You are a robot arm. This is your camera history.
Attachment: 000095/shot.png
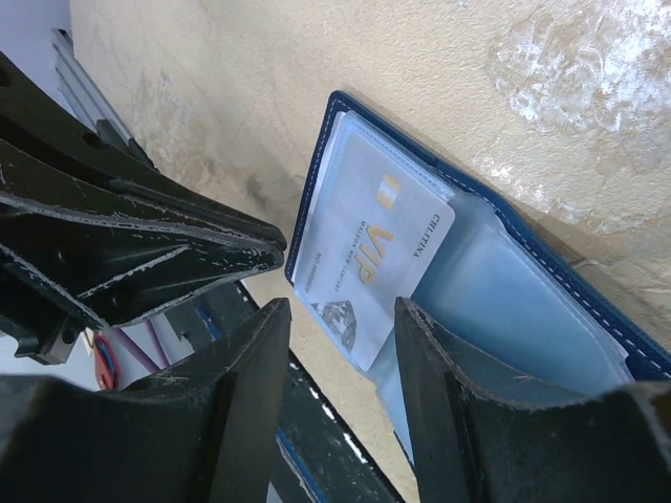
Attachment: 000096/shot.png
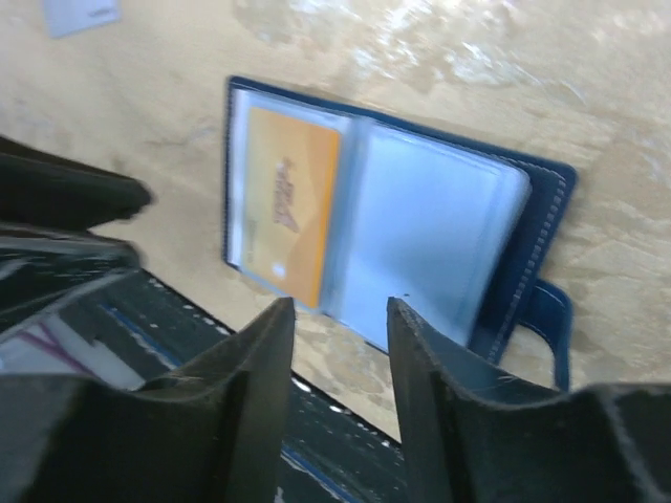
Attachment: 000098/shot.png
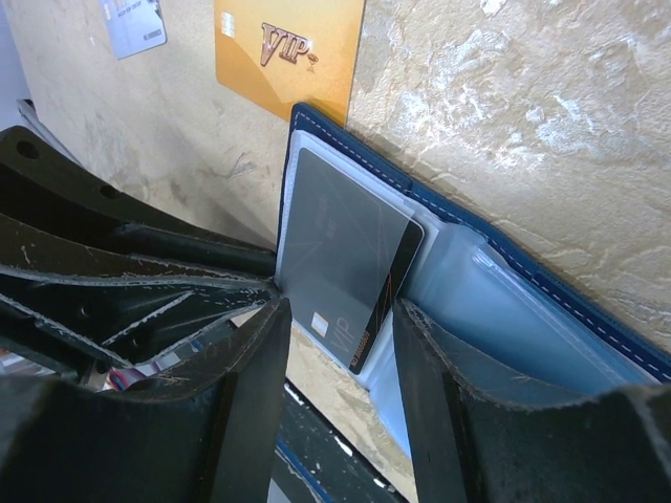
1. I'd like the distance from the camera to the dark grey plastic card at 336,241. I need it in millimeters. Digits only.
153
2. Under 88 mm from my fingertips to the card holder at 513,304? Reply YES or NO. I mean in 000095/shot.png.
YES
